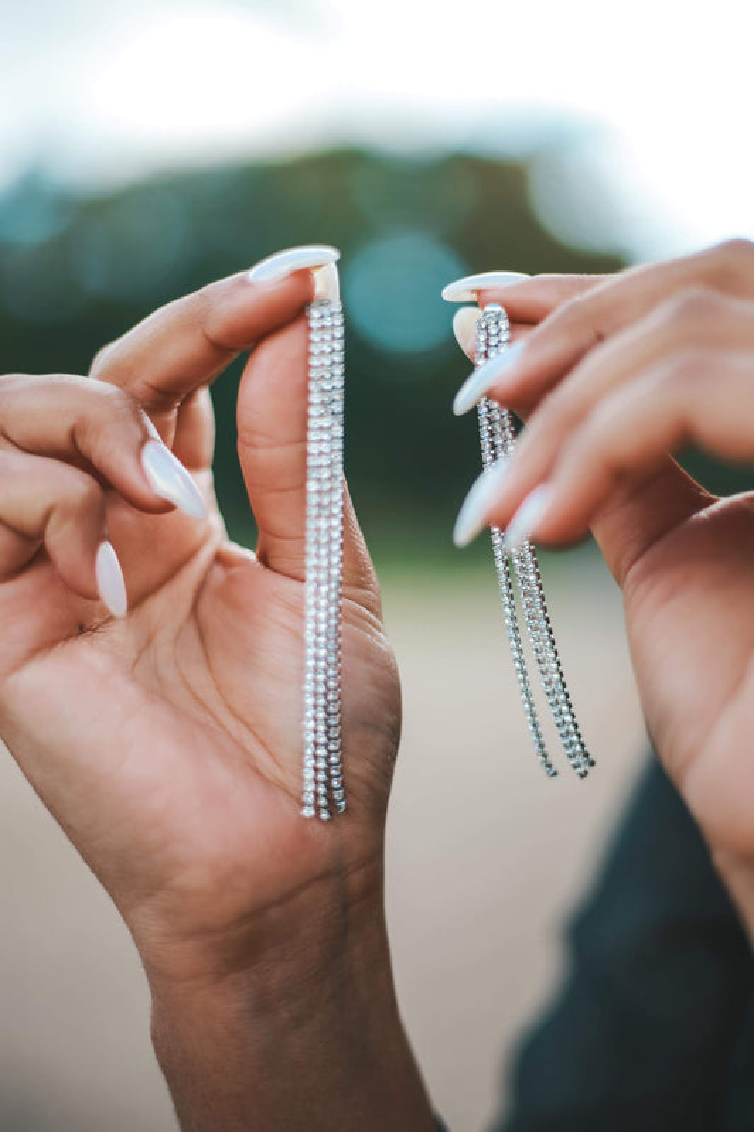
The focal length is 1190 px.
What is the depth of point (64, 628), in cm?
28.3
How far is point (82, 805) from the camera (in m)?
0.274
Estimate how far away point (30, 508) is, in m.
0.256
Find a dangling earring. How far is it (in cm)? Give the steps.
Pixel: (323, 556)
Endpoints: (323, 819), (331, 263)
Span in the image = sqrt((331 - 323)**2 + (819 - 263)**2) = 556 px
Actual span ~ 12.5 cm
Depth = focal length * actual span / span in the image = 1190 * 12.5 / 556 = 26.8 cm
